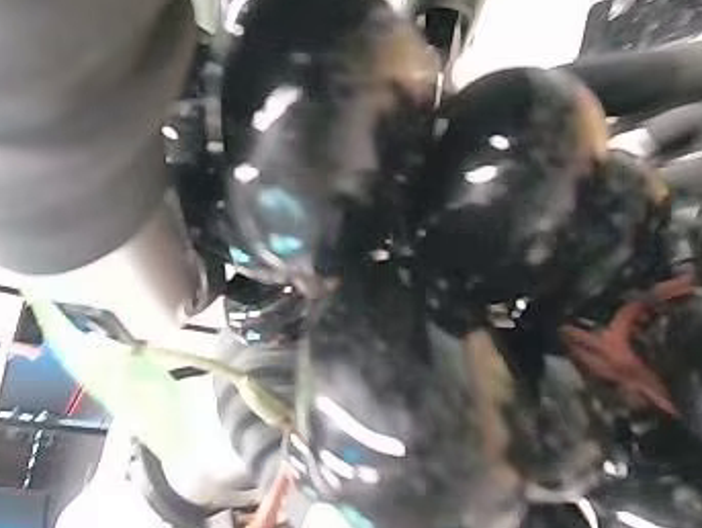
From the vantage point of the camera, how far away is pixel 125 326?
96 millimetres

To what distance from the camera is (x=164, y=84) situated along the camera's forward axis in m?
0.07

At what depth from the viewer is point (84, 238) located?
0.239ft

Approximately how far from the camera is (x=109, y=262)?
8.0 cm

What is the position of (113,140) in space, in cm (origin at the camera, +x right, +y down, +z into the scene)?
(-2.4, -1.3, 6.3)

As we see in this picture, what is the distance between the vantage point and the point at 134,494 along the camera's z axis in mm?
237

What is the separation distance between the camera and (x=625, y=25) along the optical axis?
696 mm

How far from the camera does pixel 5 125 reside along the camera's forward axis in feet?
0.18

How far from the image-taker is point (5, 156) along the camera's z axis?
0.190 ft

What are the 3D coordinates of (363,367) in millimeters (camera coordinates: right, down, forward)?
(1, 13, 86)

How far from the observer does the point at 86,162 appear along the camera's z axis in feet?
0.21

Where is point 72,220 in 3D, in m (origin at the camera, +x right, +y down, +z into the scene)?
(-0.031, -0.005, 0.069)
